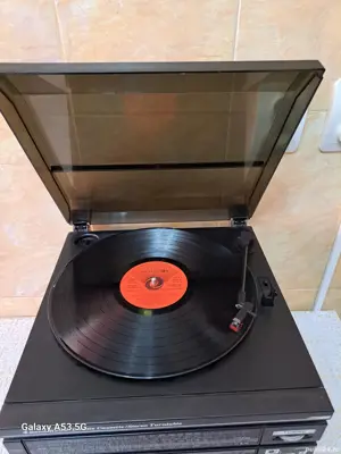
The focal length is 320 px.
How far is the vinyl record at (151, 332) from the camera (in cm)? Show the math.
Endpoints: (48, 313), (255, 313)
Physical size ~ 31.8 cm
Apparent size = 255 - 48 = 207 px
Distance from the camera = focal length * physical size / apparent size = 320 * 31.8 / 207 = 49.2 cm
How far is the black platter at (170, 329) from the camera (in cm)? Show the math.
Endpoints: (49, 318), (253, 319)
Physical size ~ 31.2 cm
Apparent size = sqrt((253 - 49)**2 + (319 - 318)**2) = 204 px
Distance from the camera = focal length * physical size / apparent size = 320 * 31.2 / 204 = 48.9 cm
